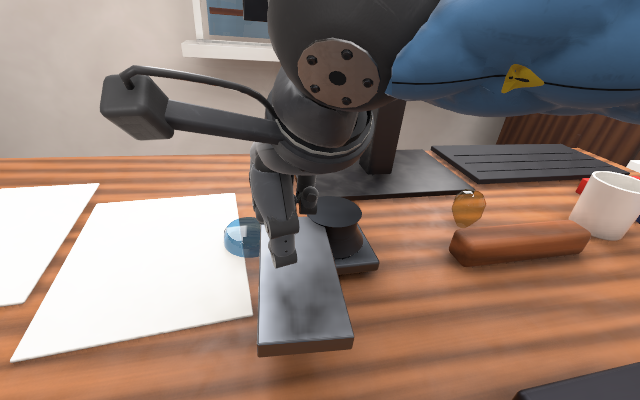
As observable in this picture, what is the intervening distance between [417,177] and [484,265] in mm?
261

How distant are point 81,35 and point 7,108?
50.6cm

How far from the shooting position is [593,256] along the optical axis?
496 mm

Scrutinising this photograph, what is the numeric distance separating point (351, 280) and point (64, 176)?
569mm

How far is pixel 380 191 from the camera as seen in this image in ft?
1.982

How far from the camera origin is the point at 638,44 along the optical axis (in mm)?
79

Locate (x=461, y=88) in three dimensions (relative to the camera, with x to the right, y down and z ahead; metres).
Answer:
(0.047, -0.037, 0.104)

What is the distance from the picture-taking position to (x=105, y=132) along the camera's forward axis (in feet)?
5.250

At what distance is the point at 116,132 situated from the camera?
1.612 meters

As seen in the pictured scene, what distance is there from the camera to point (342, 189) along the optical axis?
599 mm

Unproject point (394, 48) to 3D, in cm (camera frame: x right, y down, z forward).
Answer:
(2.4, -4.9, 10.1)

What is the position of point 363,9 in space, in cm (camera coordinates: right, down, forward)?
(1.3, -5.7, 9.4)

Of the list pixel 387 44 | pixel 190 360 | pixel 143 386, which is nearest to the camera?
pixel 387 44

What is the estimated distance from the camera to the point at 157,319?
0.334 meters

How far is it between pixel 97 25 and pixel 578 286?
1.858 m

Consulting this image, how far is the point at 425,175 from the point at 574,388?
0.473 meters

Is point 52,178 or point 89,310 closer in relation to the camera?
point 89,310

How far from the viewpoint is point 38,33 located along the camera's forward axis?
4.405 ft

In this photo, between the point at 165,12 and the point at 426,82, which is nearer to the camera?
the point at 426,82

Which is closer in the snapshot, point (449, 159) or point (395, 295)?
point (395, 295)

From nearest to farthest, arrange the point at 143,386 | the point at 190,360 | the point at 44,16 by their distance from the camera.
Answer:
the point at 143,386
the point at 190,360
the point at 44,16

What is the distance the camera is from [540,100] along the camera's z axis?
0.339 ft

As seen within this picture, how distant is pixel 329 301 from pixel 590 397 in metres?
0.225
